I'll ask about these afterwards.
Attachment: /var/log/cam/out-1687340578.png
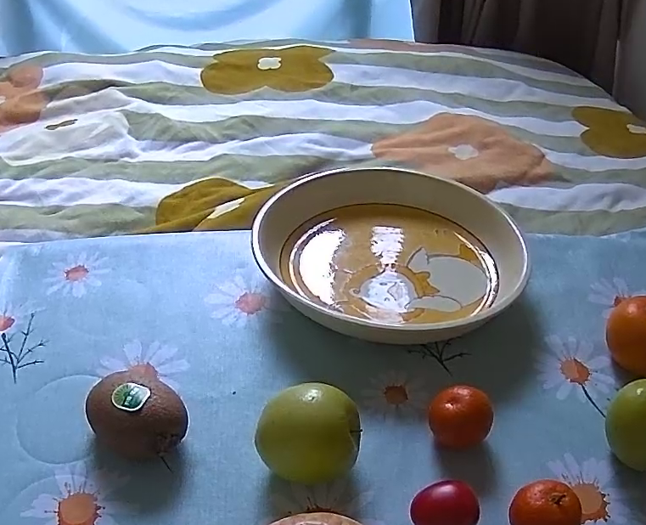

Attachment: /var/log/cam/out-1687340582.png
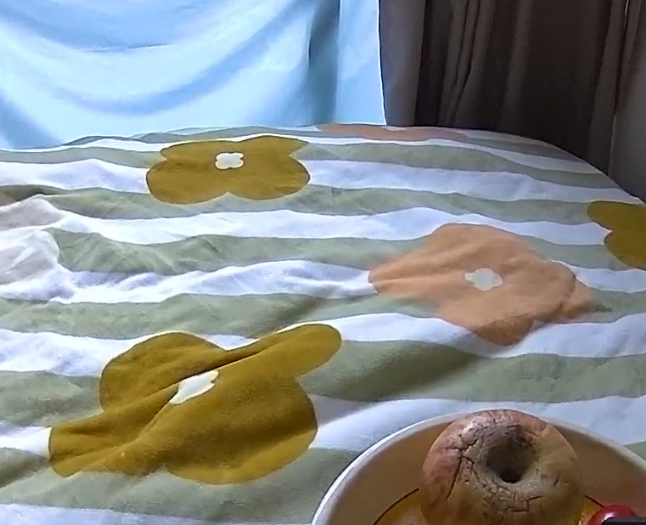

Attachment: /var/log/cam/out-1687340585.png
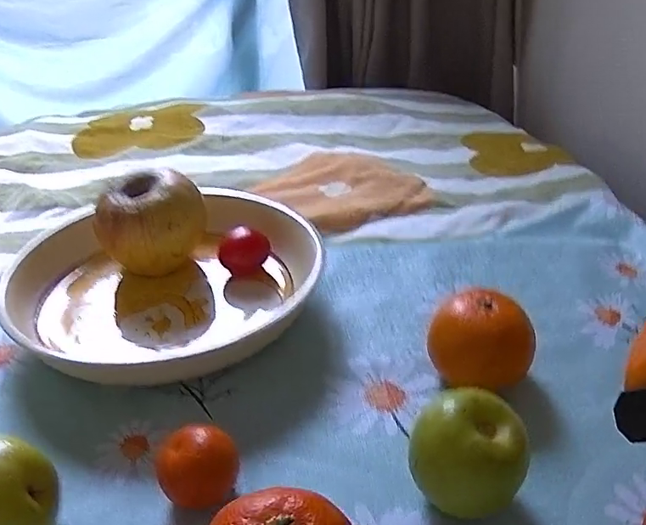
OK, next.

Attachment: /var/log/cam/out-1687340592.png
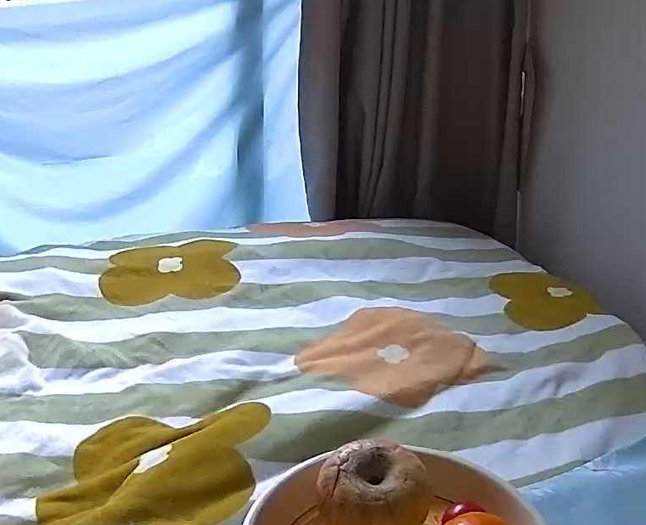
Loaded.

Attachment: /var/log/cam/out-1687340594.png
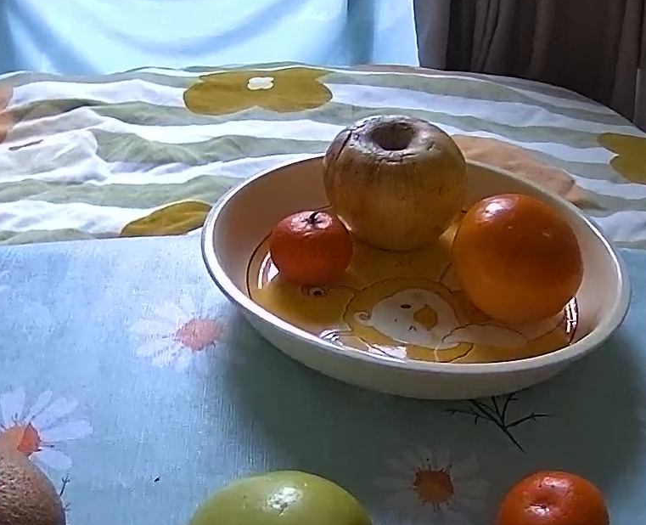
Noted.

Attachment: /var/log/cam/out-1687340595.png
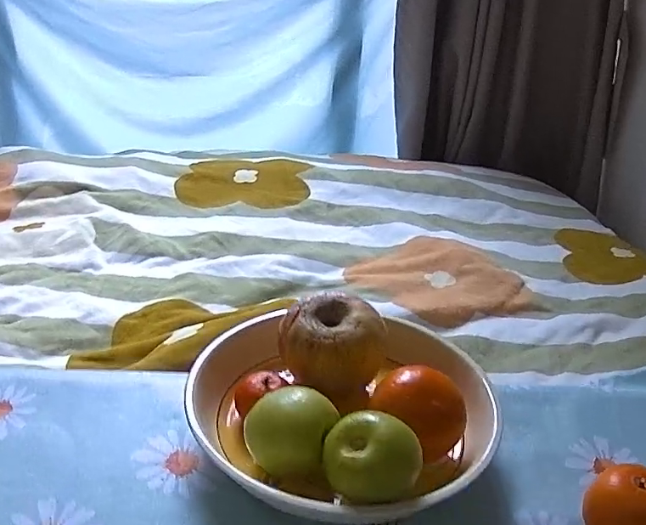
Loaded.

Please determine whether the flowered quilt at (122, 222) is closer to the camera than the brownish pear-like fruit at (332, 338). No
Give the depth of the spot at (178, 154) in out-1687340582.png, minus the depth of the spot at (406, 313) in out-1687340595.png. 232 mm
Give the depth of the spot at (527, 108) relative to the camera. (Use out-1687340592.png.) 1493 mm
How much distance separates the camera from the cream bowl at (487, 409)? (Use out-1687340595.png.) 389 mm
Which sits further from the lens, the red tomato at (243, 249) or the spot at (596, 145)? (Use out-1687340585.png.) The spot at (596, 145)
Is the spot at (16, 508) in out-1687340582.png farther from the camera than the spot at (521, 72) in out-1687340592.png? No
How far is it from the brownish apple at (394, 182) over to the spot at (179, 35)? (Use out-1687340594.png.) 1371 mm
